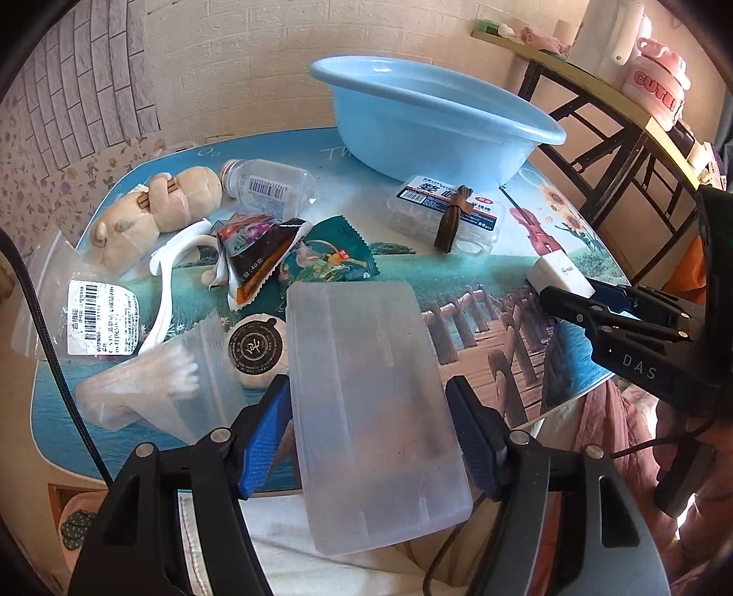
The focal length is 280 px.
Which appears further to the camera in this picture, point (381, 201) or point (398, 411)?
point (381, 201)

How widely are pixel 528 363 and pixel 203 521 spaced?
177 mm

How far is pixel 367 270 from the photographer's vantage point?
166 millimetres

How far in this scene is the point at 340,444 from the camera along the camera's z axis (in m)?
0.096

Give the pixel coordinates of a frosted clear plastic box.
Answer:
[371, 404]

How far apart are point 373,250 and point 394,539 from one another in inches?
6.50

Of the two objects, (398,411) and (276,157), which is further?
(276,157)

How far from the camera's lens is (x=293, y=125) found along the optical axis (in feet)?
2.192

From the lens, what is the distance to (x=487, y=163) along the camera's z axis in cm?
18.9

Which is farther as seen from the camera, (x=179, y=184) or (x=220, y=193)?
(x=220, y=193)

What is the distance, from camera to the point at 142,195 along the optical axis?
13.6 centimetres

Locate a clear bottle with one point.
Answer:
[268,184]

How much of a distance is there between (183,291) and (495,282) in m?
0.211

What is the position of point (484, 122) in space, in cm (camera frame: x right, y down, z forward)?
(7.1, -11.2, 13.5)

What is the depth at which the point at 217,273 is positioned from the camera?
0.470 ft

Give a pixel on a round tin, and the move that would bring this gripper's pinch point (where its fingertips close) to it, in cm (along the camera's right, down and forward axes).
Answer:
(253, 348), offset (-5.9, -1.3, 0.5)

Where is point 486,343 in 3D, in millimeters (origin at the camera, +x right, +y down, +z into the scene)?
(71, 22, 157)

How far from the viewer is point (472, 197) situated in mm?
187

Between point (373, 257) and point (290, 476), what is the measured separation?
0.451 feet

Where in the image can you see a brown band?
[449, 227]

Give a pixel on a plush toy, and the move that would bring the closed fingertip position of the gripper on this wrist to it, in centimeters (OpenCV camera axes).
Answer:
[152, 215], offset (-14.8, -9.7, 1.3)

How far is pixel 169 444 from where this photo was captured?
0.339 feet
